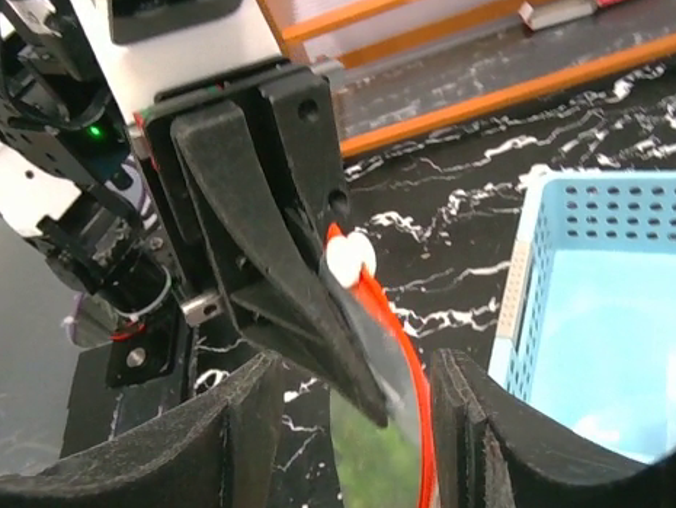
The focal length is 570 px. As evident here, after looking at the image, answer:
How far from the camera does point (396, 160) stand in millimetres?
617

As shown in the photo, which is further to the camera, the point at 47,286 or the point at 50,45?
the point at 47,286

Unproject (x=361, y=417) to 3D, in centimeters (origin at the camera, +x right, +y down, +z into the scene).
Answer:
(0.9, 6.4, 22.0)

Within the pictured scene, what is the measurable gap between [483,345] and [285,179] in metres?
0.289

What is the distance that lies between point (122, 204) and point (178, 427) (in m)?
0.461

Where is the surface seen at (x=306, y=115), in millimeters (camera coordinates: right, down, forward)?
(-10, -46, 198)

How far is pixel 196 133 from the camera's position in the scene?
0.181 meters

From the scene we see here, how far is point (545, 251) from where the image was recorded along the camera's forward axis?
431 mm

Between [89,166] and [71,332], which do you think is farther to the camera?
[71,332]

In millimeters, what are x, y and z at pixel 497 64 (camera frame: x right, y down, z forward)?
(183, -215, 652)

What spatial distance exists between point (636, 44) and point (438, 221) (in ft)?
0.971

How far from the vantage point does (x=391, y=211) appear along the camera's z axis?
0.571 metres

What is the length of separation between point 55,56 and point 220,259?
4.44 inches

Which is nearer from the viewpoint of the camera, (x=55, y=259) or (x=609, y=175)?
(x=609, y=175)

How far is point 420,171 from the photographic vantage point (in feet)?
1.946

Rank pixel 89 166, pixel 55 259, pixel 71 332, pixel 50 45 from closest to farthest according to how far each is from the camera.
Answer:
pixel 50 45 → pixel 89 166 → pixel 55 259 → pixel 71 332

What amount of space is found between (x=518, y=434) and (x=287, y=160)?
0.455 feet

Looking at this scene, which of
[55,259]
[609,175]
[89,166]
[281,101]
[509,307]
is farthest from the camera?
[55,259]

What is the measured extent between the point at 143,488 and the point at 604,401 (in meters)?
0.385

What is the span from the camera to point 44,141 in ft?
0.966

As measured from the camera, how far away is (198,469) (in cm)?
8.0

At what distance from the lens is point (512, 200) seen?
20.65 inches

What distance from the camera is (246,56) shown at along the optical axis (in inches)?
7.99
